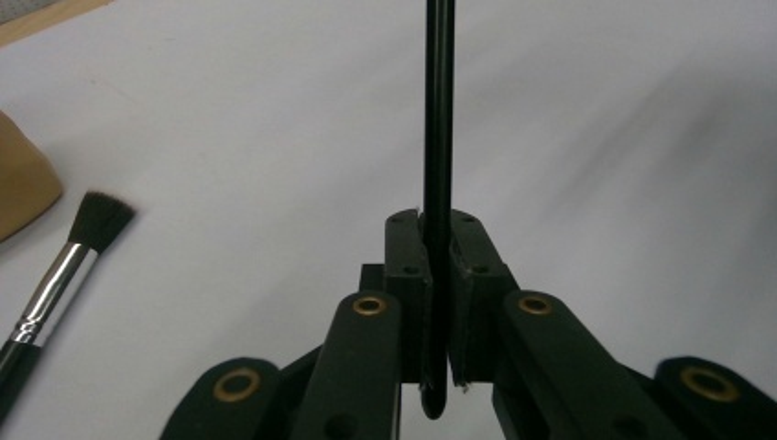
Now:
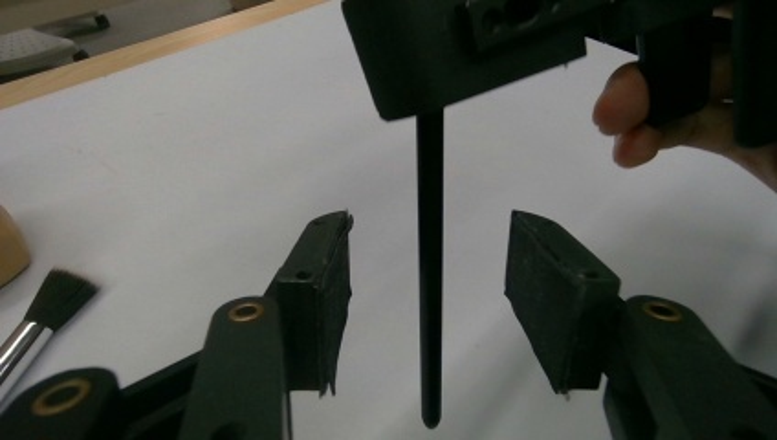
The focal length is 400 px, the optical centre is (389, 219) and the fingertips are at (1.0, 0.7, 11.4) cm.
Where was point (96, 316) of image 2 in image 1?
[138, 239]
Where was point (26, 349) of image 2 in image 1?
[75, 270]
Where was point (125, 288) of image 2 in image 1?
[162, 210]
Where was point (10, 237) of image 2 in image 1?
[39, 163]
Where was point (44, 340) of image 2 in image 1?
[91, 262]
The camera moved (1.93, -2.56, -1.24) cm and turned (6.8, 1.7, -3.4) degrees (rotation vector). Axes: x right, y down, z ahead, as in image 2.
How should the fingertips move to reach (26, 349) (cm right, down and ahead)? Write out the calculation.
In image 1: (75, 270)
Lens distortion: small
Corrected for the turn = (75, 270) rotated by (-6.8, -1.7, 3.4) degrees = (45, 301)
Disparity in y = 301 − 349 = -48 px
Pixels from centre = 301 − 219 = 82 px
Depth = (focal length × move down − pixels from centre × move ahead) ÷ disparity = (400 × (-2.56) − 82 × (-1.24)) ÷ (-48) = (-1024 − (-101.68)) ÷ (-48) = -922.32 ÷ (-48) = 19.2 cm
Right of the camera ≈ -17.6 cm
Down from the camera ≈ 6.3 cm
From the fingertips = (right, down, depth) − fingertips = (-17.6, 6.3, 19.2) − (1.0, 0.7, 11.4) = (-18.6, 5.6, 7.8) cm
Would closing now pinch that exact spot? no
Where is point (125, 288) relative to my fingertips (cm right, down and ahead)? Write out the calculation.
In image 1: (162, 210)
Lens distortion: small
Corrected for the turn = (162, 210) rotated by (-6.8, -1.7, 3.4) degrees = (145, 244)
Disparity in y = 244 − 288 = -44 px
Pixels from centre = 244 − 219 = 25 px
Depth = (focal length × move down − pixels from centre × move ahead) ÷ disparity = (400 × (-2.56) − 25 × (-1.24)) ÷ (-44) = (-1024 − (-31)) ÷ (-44) = -993 ÷ (-44) = 22.6 cm
Right of the camera ≈ -15.1 cm
Down from the camera ≈ 3.9 cm
From the fingertips = (right, down, depth) − fingertips = (-15.1, 3.9, 22.6) − (1.0, 0.7, 11.4) = (-16.1, 3.2, 11.2) cm
Would closing now pinch that exact spot? no
